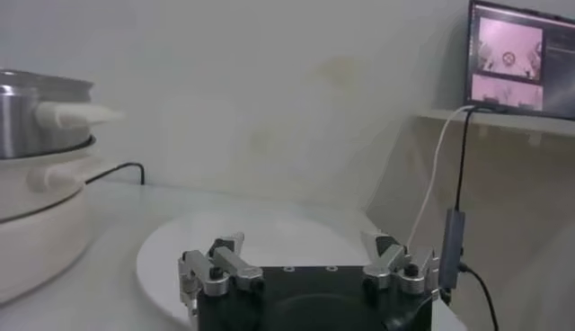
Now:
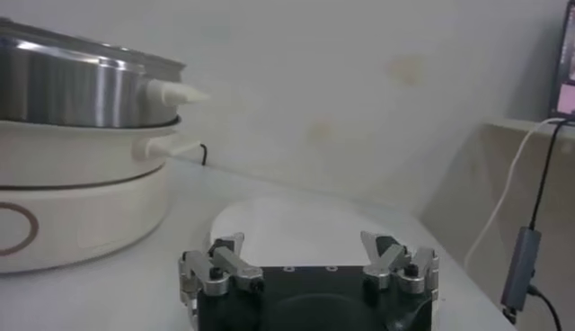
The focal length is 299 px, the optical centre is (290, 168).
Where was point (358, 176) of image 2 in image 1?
[303, 178]
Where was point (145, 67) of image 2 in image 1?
[38, 89]
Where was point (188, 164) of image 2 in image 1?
[123, 184]
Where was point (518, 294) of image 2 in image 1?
[451, 273]
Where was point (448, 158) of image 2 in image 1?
[385, 151]
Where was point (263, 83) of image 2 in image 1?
[195, 93]
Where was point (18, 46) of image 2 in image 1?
out of view
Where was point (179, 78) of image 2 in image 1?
[87, 98]
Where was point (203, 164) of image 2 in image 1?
[141, 182]
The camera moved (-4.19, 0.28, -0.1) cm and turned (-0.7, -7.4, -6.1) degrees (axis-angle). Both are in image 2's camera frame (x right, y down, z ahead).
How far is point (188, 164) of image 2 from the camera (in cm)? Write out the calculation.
Same point in image 1: (123, 184)
Lens distortion: small
With the camera's turn undone = (123, 184) rotated by (0.7, 7.4, 6.1) degrees = (170, 165)
Disparity in x = 170 - 188 = -18 px
Pixels from centre = 170 - 290 = -120 px
Depth = (focal length * move right - pixels from centre * move ahead) / disparity = (299 * (-4.19) - (-120) * (-0.1)) / (-18) = (-1252.81 - 12) / (-18) = -1264.81 / (-18) = 70.3 cm
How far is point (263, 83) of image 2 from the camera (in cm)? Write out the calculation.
Same point in image 1: (195, 93)
Lens distortion: small
With the camera's turn undone = (195, 93) rotated by (0.7, 7.4, 6.1) degrees = (244, 84)
Disparity in x = 244 - 263 = -19 px
Pixels from centre = 244 - 290 = -46 px
Depth = (focal length * move right - pixels from centre * move ahead) / disparity = (299 * (-4.19) - (-46) * (-0.1)) / (-19) = (-1252.81 - 4.6) / (-19) = -1257.41 / (-19) = 66.2 cm
